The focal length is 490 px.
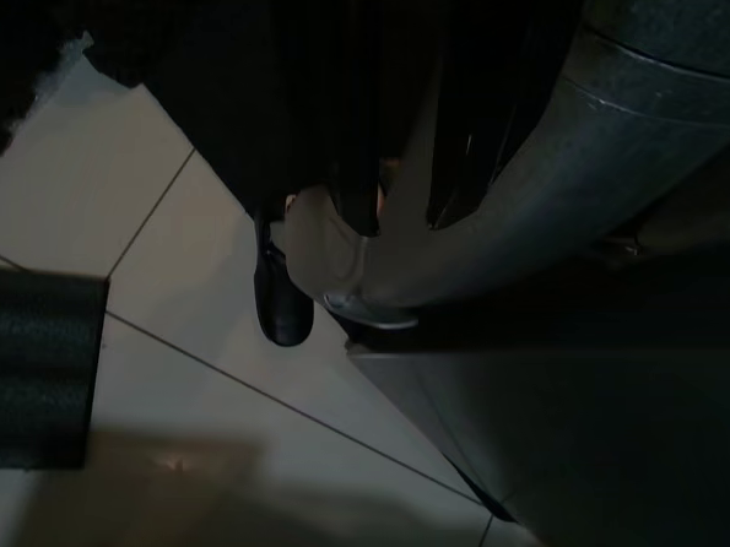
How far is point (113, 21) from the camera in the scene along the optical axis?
535 mm

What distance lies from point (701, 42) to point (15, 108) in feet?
2.14

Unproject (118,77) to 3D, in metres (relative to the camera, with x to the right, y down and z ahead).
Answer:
(-0.295, -0.234, 0.579)

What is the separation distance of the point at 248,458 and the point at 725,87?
575 mm

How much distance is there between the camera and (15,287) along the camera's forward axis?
0.52 metres

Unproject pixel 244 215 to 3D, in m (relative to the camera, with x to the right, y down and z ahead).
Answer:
(-0.152, -0.073, 0.615)

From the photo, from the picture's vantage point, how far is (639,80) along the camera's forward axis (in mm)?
131

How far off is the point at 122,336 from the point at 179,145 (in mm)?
242

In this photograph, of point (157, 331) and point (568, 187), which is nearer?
point (568, 187)

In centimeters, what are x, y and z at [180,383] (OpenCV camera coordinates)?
(-21.8, 13.0, 57.1)

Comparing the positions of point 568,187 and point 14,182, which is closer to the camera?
point 568,187

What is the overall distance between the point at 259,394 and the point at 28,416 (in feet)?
0.81

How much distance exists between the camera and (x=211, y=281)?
1.959 feet

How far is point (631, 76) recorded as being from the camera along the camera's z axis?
0.13 m

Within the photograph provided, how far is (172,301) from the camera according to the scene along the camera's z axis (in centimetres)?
58.2

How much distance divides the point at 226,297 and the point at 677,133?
20.98 inches

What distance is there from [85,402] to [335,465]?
0.982ft

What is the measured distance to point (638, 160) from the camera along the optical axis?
0.502 feet

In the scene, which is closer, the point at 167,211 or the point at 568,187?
the point at 568,187

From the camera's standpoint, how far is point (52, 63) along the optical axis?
1.799 feet

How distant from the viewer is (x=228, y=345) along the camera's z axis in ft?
1.95
